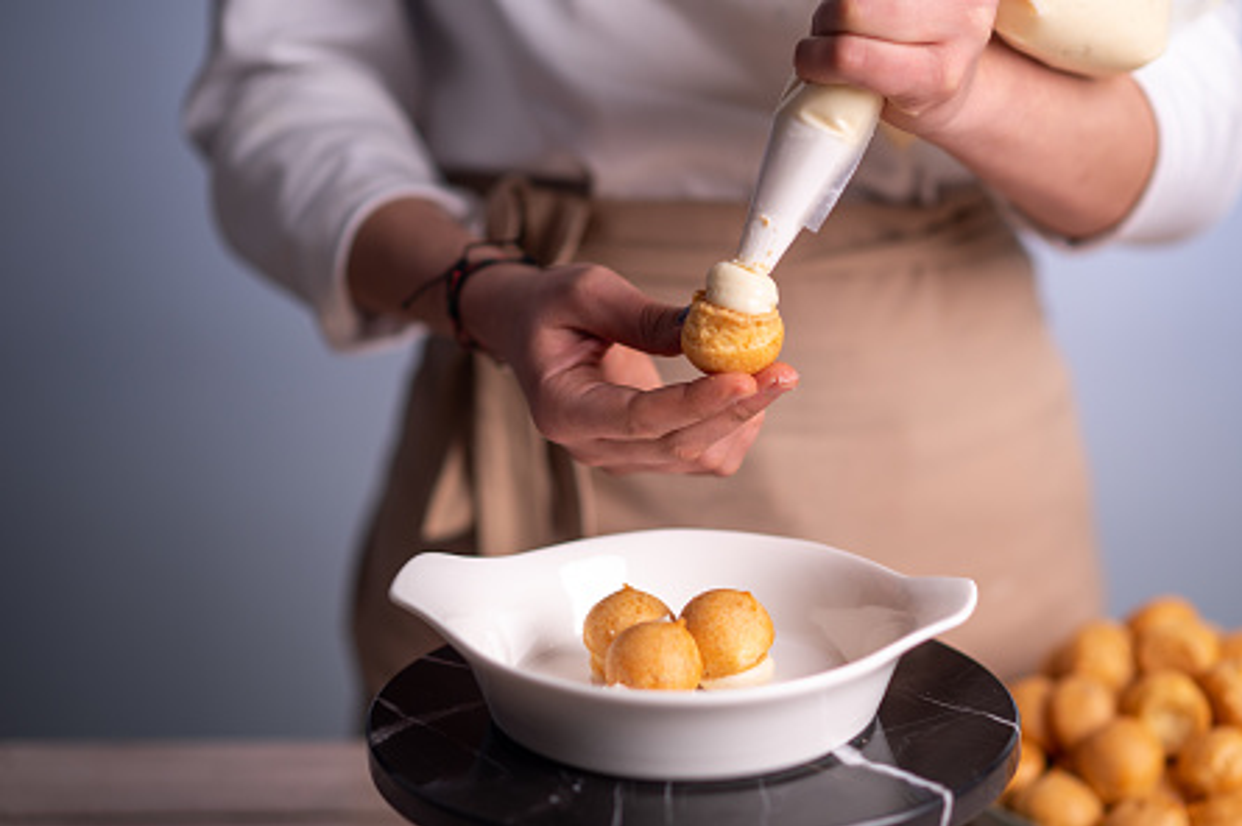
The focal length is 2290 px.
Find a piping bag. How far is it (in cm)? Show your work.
Location: (805, 166)
Edges: (749, 269), (849, 87)
Span in pixels = √((849 − 749)² + (269 − 87)²) = 208 px
True span ≈ 7.7 cm
Distance = focal length × true span / span in pixels = 2290 × 7.7 / 208 = 84.8 cm
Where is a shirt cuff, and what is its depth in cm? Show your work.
Location: (336, 294)
Edges: (330, 344), (436, 188)
Span in pixels = √((436 − 330)² + (344 − 188)²) = 189 px
True span ≈ 9.7 cm
Distance = focal length × true span / span in pixels = 2290 × 9.7 / 189 = 117.5 cm
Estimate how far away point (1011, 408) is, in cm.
124.3
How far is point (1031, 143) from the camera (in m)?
1.000
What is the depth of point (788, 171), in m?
0.848
